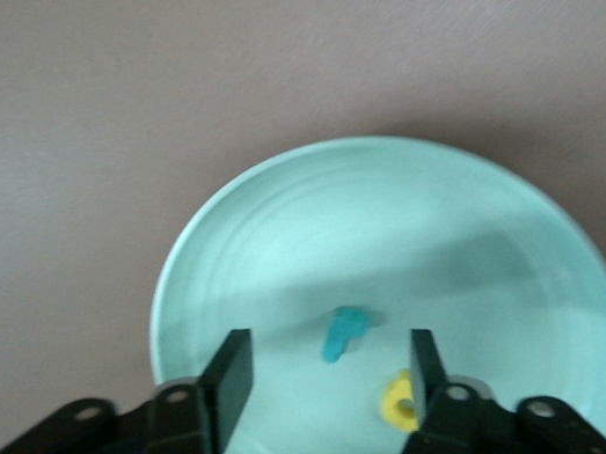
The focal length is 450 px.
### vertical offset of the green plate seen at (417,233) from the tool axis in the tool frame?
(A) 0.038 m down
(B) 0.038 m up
(B) 0.038 m up

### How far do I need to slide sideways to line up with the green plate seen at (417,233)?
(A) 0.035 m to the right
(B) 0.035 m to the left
(A) 0.035 m to the right

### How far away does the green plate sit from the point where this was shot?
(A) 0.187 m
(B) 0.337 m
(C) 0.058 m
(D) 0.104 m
(A) 0.187 m

